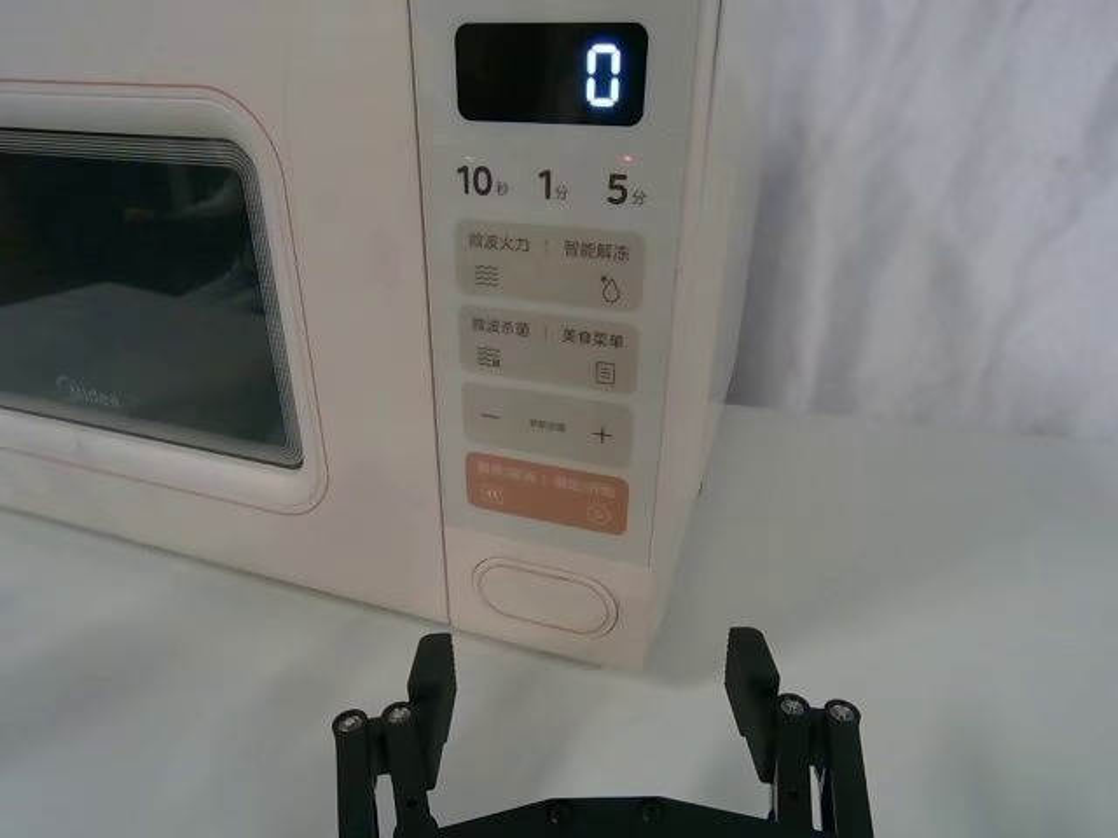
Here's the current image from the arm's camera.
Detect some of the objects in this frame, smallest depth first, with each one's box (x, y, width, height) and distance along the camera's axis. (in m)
- white microwave oven: [0, 0, 772, 665], 0.225 m
- white curtain: [732, 0, 386, 436], 0.520 m

